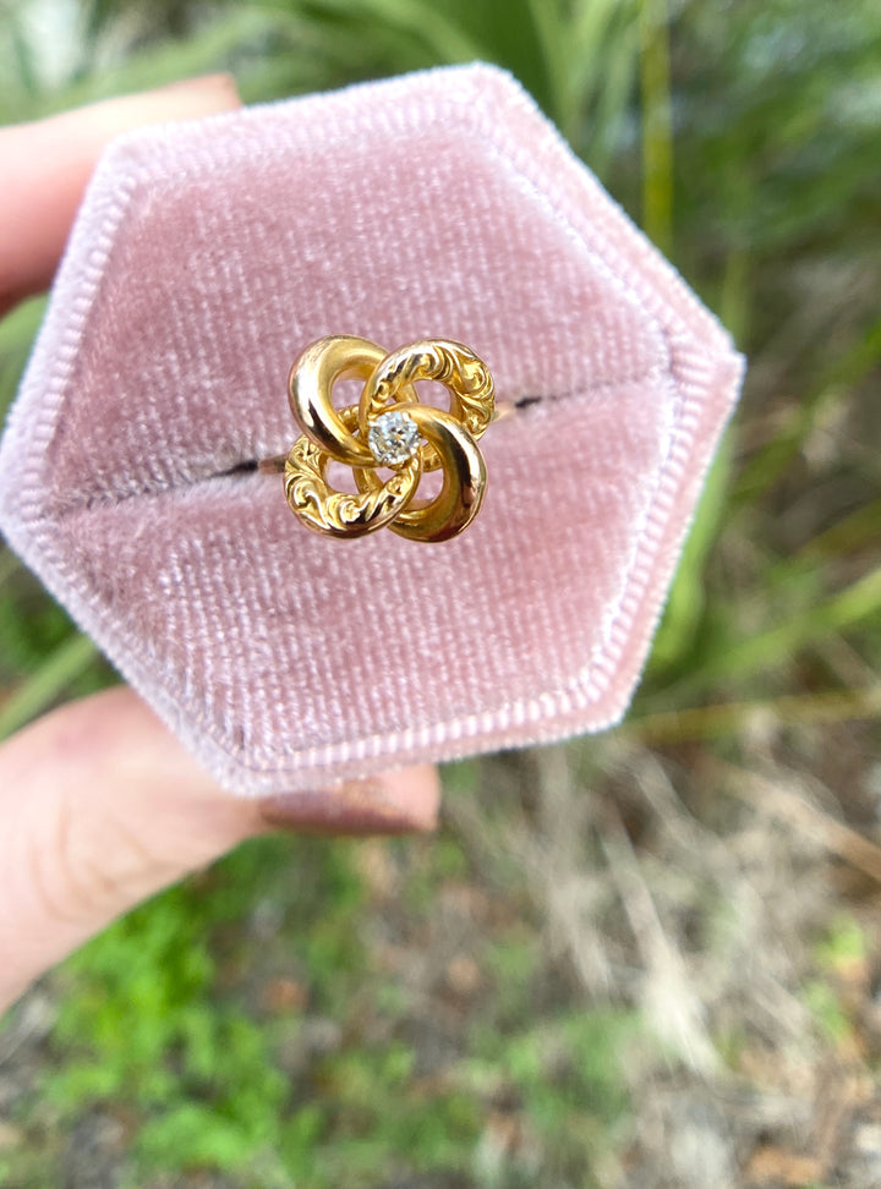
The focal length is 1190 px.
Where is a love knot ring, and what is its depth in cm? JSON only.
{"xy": [389, 437], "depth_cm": 7.3}
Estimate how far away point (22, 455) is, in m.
0.08
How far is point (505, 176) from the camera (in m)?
0.08
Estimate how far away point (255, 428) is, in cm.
8.1
